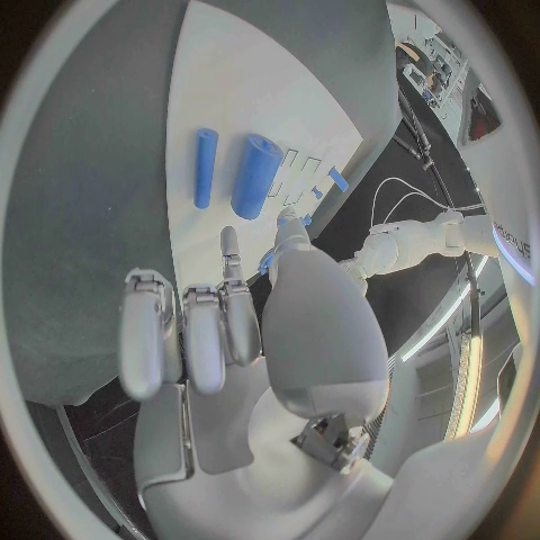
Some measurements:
Input: Where along the depth axis is the thin blue cylinder at x=206, y=168, counting from the camera, in centimetres? No need to be exact. Answer in a sentence.
Output: The photo places the thin blue cylinder at x=206, y=168 at a depth of 9 centimeters.
Input: Where along the depth axis is the thick blue cylinder at x=255, y=176, counting from the camera, in centimetres? No need to be exact. Answer in a sentence.
Output: The photo places the thick blue cylinder at x=255, y=176 at a depth of 11 centimeters.
Input: How much jaw opening does the thick blue cylinder at x=255, y=176 require, in centimetres? No need to be exact. Answer in a sentence.
Output: Measured across, the thick blue cylinder at x=255, y=176 comes to 3 centimeters.
Input: Determine the distance from the thin blue cylinder at x=206, y=168 to the thick blue cylinder at x=255, y=176. (Unit: centimetres) No need to be exact. Answer in a sentence.
Output: The estimated distance from the thick blue cylinder at x=255, y=176 to the thin blue cylinder at x=206, y=168 is 4 centimeters.
